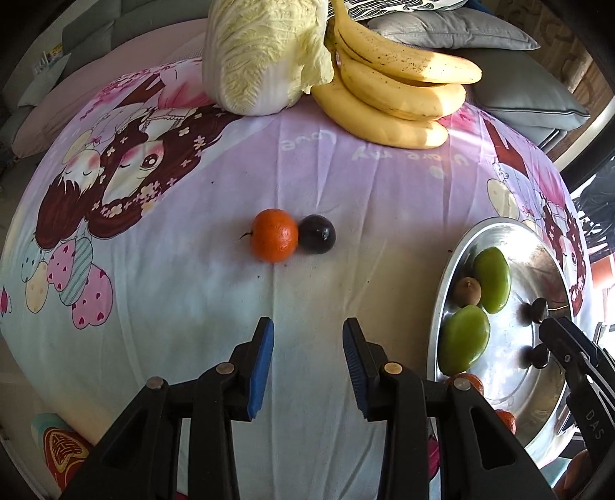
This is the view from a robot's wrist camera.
If only the right half of the picture were blacked out, would the small brown fruit seen at x=466, y=292 be mostly blacked out too?
a) yes
b) no
a
Which direction, right or left as seen by the camera, moves the tangerine seen at x=274, y=235 horizontally farther from the small brown fruit seen at x=466, y=292?
a) left
b) right
a
